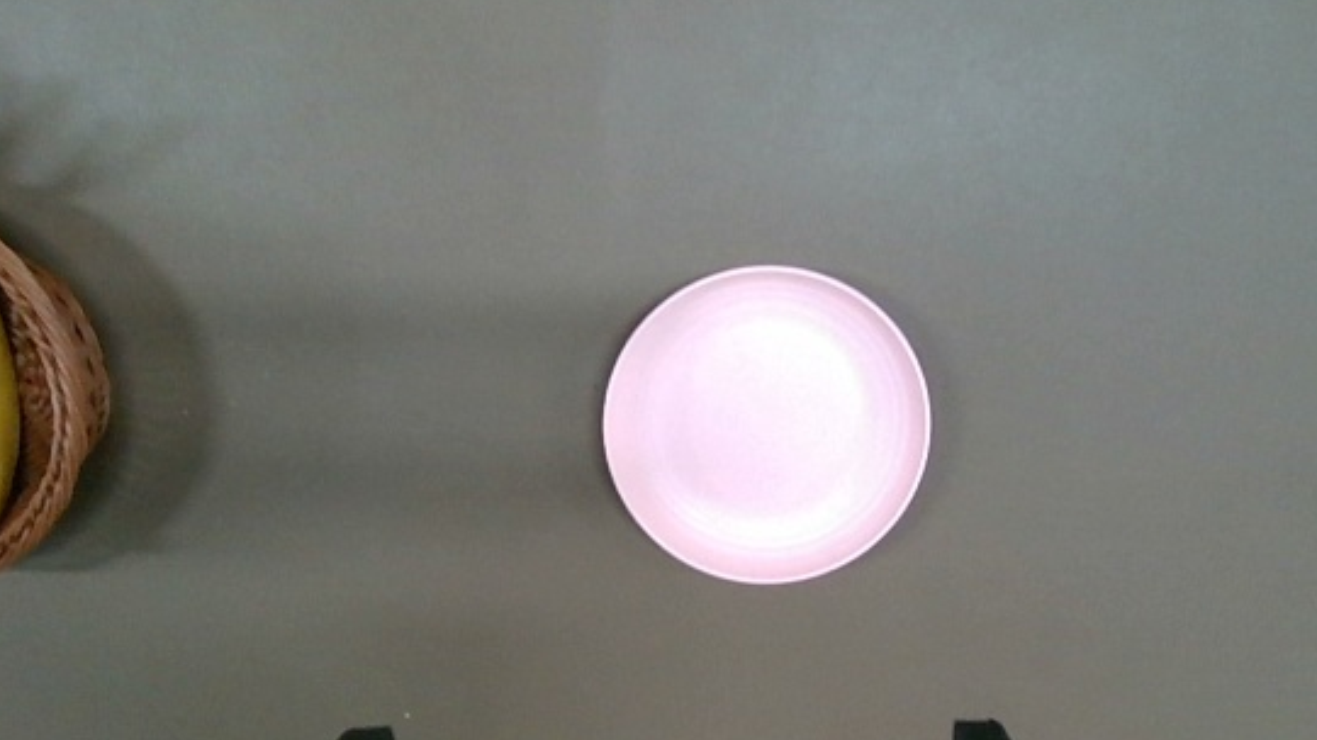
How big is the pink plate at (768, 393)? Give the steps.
True size ≈ 19.6 cm
Edges: (604, 424), (928, 424)
Apparent size = 928 - 604 = 324 px
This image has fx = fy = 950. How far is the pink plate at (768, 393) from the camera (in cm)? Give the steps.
Distance = focal length × true size / apparent size = 950 × 19.6 / 324 = 57.5 cm
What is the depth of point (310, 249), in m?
0.57
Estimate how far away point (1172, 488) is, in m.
0.60
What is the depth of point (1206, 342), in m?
0.58
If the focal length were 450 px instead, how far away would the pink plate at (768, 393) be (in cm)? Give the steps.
Distance = focal length × true size / apparent size = 450 × 19.6 / 324 = 27.2 cm
